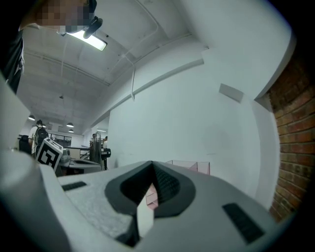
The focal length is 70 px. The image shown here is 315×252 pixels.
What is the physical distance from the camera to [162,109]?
35.34 inches

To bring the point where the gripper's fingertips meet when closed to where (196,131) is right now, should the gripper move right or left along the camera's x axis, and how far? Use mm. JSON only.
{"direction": "right", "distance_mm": 379}

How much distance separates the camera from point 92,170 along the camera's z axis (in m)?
0.17

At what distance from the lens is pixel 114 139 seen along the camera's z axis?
141.6cm

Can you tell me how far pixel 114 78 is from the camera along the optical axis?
2057 millimetres

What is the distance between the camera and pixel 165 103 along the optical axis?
2.914 feet

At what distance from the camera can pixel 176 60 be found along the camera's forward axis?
0.86m

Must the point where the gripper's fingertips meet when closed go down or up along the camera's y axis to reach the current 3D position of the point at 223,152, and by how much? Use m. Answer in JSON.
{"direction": "down", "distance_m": 0.173}

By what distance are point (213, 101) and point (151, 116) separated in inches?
28.29

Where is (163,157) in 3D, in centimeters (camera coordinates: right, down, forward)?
(7.6, 35.2, 77.2)

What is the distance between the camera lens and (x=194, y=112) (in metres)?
0.68

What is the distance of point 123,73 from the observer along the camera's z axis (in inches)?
70.77

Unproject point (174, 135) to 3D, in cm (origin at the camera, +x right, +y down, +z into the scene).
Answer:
(18.5, 10.4, 75.6)

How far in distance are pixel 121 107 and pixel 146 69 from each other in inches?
36.67

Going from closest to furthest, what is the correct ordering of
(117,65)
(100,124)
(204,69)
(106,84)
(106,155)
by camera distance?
(204,69), (106,155), (117,65), (106,84), (100,124)

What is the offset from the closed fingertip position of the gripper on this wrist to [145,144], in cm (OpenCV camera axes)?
(-12.5, 19.1, 83.1)

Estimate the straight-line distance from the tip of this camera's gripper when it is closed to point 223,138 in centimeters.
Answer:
69.3

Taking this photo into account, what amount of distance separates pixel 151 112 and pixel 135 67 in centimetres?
134.1

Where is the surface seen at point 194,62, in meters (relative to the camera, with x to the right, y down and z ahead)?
(0.493, -0.802, 0.709)

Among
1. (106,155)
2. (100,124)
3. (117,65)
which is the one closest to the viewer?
(106,155)

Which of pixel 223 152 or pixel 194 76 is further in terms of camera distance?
pixel 194 76

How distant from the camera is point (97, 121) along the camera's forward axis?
8.344 feet

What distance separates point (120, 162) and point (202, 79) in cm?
175.5

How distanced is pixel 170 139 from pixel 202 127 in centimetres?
33.6

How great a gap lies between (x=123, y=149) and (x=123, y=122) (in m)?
0.48

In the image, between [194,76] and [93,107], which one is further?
[93,107]
